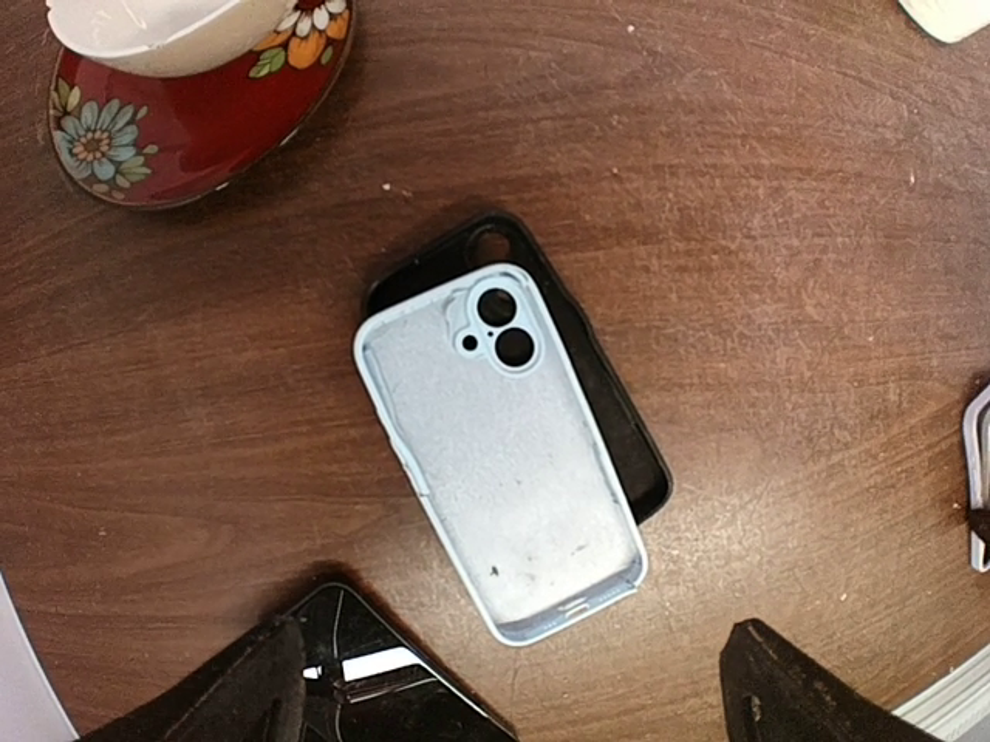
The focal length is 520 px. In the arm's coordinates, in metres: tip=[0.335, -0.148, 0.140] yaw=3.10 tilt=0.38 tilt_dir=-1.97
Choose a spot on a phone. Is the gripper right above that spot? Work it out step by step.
Phone: at (466, 370)
Going straight down, the gripper lands at: (474, 498)
Gap right in the image ≈ -0.003 m
Gap up in the image ≈ 0.052 m
Image right, in the arm's axes = (cos(yaw), sin(yaw)) = (cos(3.10), sin(3.10)) = (-0.999, 0.042)
Image up, in the arm's axes = (-sin(yaw), cos(yaw)) = (-0.042, -0.999)
Move = gap right × image right + gap up × image up = -0.003 × (-0.999, 0.042) + 0.052 × (-0.042, -0.999) = (0.001, -0.052) m
New position = tip + move = (0.335, -0.148) + (0.001, -0.052) = (0.336, -0.200) m
Length of the move = √(0.001² + (-0.052)²) = 0.052 m
Lined up (within 0.02 m)? 0.052 ≥ 0.02, so no
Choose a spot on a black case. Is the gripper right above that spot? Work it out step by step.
Black case: at (497, 238)
Going straight down, the gripper lands at: (474, 498)
Gap right in the image ≈ 0.010 m
Gap up in the image ≈ 0.106 m
Image right, in the arm's axes = (cos(yaw), sin(yaw)) = (cos(3.10), sin(3.10)) = (-0.999, 0.042)
Image up, in the arm's axes = (-sin(yaw), cos(yaw)) = (-0.042, -0.999)
Move = gap right × image right + gap up × image up = 0.010 × (-0.999, 0.042) + 0.106 × (-0.042, -0.999) = (-0.014, -0.105) m
New position = tip + move = (0.335, -0.148) + (-0.014, -0.105) = (0.321, -0.253) m
Length of the move = √((-0.014)² + (-0.105)²) = 0.106 m
Lined up (within 0.02 m)? 0.106 ≥ 0.02, so no
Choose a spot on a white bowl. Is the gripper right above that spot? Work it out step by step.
White bowl: at (221, 30)
Going straight down, the gripper lands at: (474, 498)
Gap right in the image ≈ -0.095 m
Gap up in the image ≈ 0.174 m
Image right, in the arm's axes = (cos(yaw), sin(yaw)) = (cos(3.10), sin(3.10)) = (-0.999, 0.042)
Image up, in the arm's axes = (-sin(yaw), cos(yaw)) = (-0.042, -0.999)
Move = gap right × image right + gap up × image up = -0.095 × (-0.999, 0.042) + 0.174 × (-0.042, -0.999) = (0.088, -0.178) m
New position = tip + move = (0.335, -0.148) + (0.088, -0.178) = (0.423, -0.326) m
Length of the move = √(0.088² + (-0.178)²) = 0.199 m
Lined up (within 0.02 m)? 0.199 ≥ 0.02, so no
